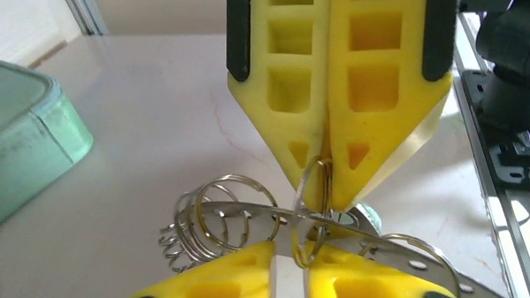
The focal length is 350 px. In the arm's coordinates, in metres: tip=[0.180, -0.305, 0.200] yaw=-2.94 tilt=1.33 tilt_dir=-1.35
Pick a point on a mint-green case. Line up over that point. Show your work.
Mint-green case: at (44, 135)
Going straight down, the gripper lands at: (289, 259)
Gap right in the image ≈ -0.277 m
Gap up in the image ≈ 0.235 m
Image right, in the arm's axes = (cos(yaw), sin(yaw)) = (cos(-2.94), sin(-2.94)) = (-0.980, -0.200)
Image up, in the arm's axes = (-sin(yaw), cos(yaw)) = (0.200, -0.980)
Move = gap right * image right + gap up * image up = -0.277 * (-0.980, -0.200) + 0.235 * (0.200, -0.980) = (0.318, -0.175) m
New position = tip + move = (0.180, -0.305) + (0.318, -0.175) = (0.498, -0.480) m
Distance to move = sqrt(0.318^2 + (-0.175)^2) = 0.363 m
Already lined up (within 0.02 m)? 0.363 >= 0.02, so no
